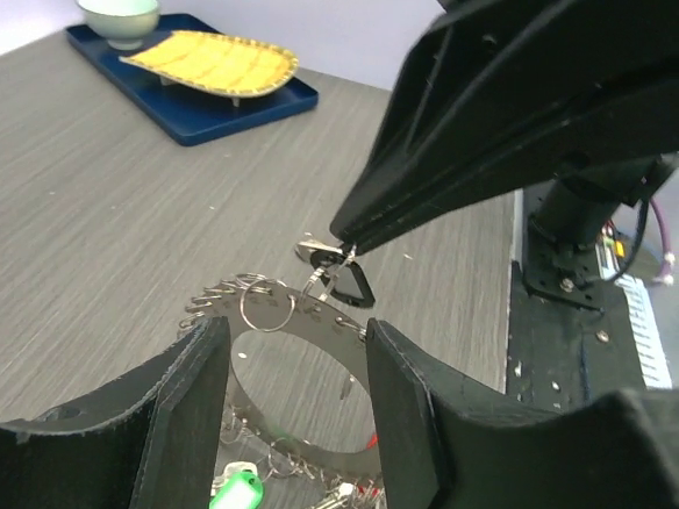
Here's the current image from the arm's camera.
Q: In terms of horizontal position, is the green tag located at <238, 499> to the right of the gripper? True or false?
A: False
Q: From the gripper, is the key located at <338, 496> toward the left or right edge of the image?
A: Right
